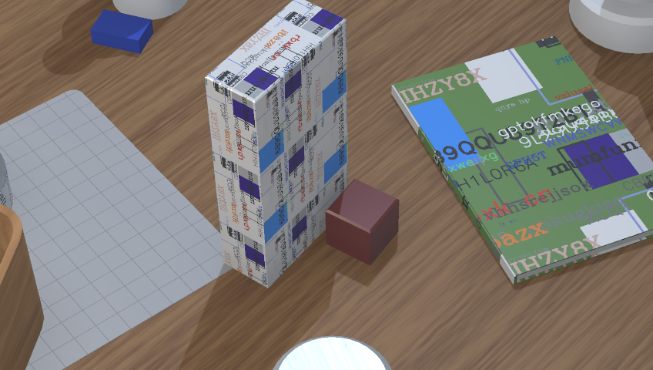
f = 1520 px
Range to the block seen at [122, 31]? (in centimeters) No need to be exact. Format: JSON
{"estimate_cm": 114}
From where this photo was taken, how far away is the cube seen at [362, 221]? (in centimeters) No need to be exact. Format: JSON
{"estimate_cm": 98}
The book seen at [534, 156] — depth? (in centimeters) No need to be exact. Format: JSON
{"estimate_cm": 105}
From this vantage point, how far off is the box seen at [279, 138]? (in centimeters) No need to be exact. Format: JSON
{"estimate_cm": 90}
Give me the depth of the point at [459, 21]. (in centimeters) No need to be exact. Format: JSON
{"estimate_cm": 116}
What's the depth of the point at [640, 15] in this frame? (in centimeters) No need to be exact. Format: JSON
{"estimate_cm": 111}
